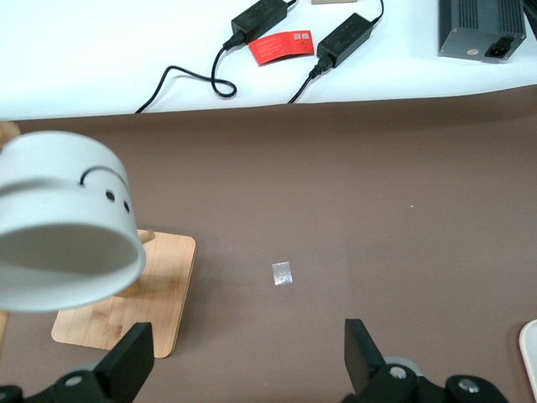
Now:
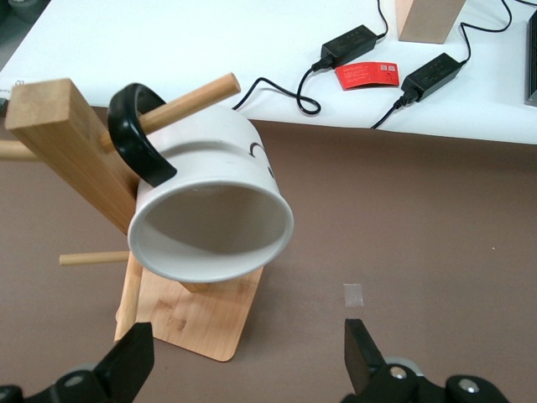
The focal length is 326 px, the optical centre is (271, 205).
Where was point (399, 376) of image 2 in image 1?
on the gripper
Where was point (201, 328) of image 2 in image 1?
hidden
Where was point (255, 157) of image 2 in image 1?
[85, 186]
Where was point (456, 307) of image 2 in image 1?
[379, 268]
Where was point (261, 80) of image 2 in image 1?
[171, 68]
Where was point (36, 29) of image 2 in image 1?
out of view
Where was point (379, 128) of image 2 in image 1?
[296, 101]
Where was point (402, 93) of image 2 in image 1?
[316, 61]
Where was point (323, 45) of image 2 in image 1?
[232, 21]
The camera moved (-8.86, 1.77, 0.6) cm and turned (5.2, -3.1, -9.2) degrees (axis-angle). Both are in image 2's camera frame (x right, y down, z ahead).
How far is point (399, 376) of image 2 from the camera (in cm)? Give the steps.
Match in image 1: it moves with the camera, so can't triangulate
Depth by eye ≈ 10.1 cm
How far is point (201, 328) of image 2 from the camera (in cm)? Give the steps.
Match in image 1: hidden, so can't triangulate
Depth by eye ≈ 40.4 cm
